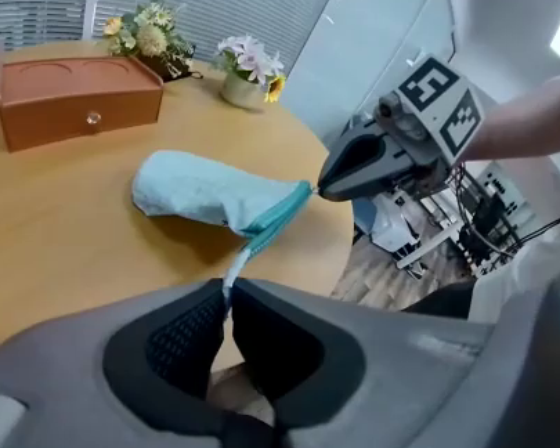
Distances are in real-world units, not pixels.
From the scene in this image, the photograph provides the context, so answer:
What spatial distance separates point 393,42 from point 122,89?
2336mm

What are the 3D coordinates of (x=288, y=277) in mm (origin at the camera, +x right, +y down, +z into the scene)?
(12, 69, 279)

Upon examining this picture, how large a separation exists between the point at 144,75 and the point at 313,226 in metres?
0.402

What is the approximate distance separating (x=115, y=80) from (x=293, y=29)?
1163mm

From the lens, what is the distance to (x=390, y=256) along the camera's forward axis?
2.300m

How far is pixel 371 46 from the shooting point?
134.4cm

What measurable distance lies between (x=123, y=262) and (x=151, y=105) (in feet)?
0.859

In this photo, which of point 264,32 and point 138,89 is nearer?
point 138,89

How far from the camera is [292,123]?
2.150ft

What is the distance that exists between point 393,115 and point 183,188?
24.4cm

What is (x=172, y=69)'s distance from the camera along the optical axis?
13.47 inches

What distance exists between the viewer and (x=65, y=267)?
13.2 centimetres

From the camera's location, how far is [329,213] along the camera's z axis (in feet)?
1.408

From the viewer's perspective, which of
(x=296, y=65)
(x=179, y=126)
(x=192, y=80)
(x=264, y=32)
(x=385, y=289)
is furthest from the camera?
(x=385, y=289)

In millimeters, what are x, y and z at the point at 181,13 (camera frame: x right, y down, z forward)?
(-366, -859, 517)

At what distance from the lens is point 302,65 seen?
1.148m

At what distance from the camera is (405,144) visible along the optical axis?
204mm

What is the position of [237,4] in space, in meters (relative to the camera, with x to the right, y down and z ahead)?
(-0.141, -0.976, 0.609)

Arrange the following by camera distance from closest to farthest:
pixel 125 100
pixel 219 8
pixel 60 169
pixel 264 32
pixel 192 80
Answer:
pixel 60 169 → pixel 125 100 → pixel 192 80 → pixel 219 8 → pixel 264 32

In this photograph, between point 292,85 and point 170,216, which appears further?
point 292,85

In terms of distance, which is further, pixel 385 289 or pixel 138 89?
pixel 385 289

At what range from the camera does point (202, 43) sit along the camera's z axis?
0.689m

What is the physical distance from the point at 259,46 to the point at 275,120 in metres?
0.228
